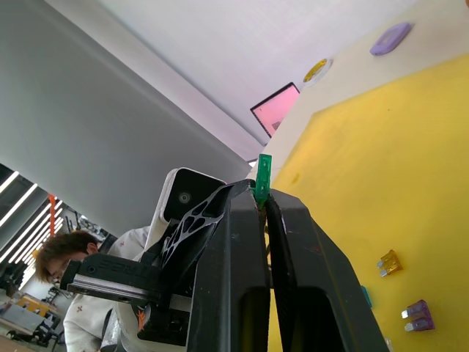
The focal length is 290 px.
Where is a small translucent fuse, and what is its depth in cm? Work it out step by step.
Position in the image: (390, 264)
Edges: (378, 267), (398, 258)
Size in the image = √((398 − 378)² + (267 − 258)²) = 22 px
Actual size ≈ 1.7 cm
Distance = focal length × actual size ÷ size in the image = 290 × 1.7 ÷ 22 = 22.4 cm
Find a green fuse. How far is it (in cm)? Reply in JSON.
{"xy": [264, 163], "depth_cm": 9.6}
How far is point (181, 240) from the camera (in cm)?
12.3
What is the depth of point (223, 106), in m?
1.442
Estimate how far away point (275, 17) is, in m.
0.794
